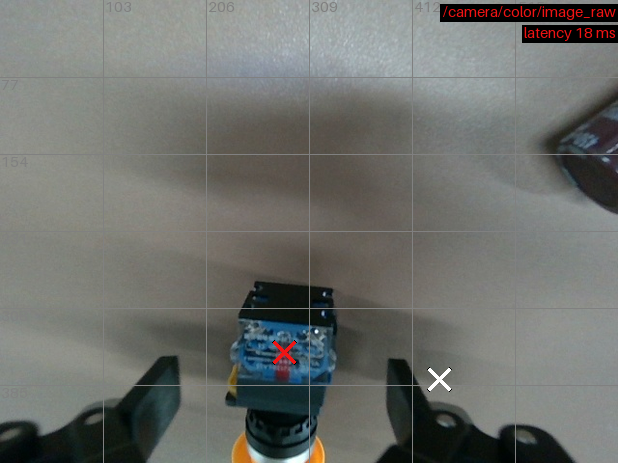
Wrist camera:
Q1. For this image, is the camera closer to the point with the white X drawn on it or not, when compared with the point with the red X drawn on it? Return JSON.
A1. {"result": false}

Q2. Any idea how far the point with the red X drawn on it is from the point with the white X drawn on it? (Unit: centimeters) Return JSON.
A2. {"result_cm": 7.4}

